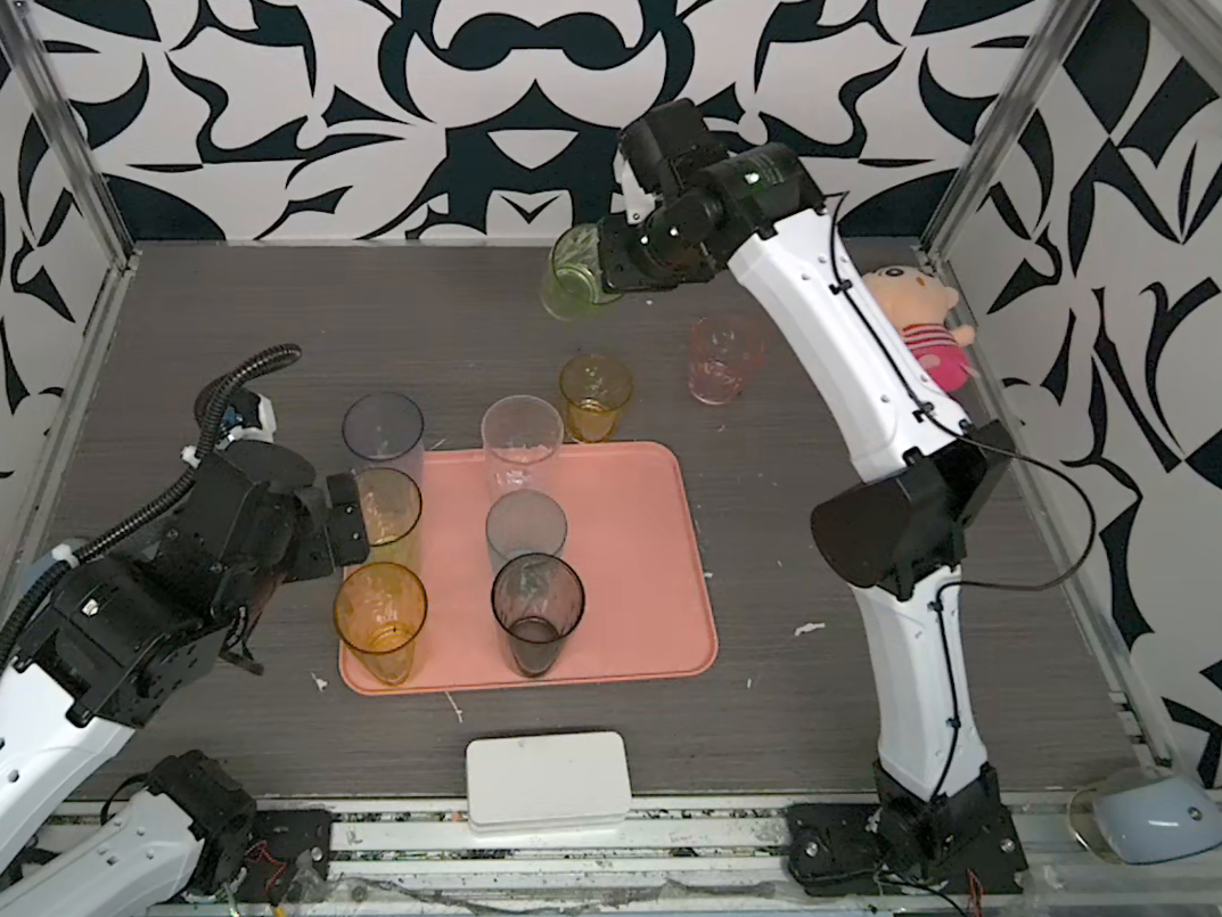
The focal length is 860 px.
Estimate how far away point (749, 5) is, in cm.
101.5
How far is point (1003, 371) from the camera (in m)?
1.16
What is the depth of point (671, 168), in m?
0.66
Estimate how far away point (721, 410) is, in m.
1.07
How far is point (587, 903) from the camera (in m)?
0.73
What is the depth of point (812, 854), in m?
0.75
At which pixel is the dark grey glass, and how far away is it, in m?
(536, 602), 0.853 m
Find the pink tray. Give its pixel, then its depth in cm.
(632, 522), 100.2 cm
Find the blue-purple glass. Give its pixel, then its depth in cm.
(382, 427), 88.0 cm
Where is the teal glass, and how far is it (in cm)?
(522, 520), 84.7 cm
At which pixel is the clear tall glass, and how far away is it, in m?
(522, 435), 0.920 m
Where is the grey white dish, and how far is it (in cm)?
(1124, 820), 71.7 cm
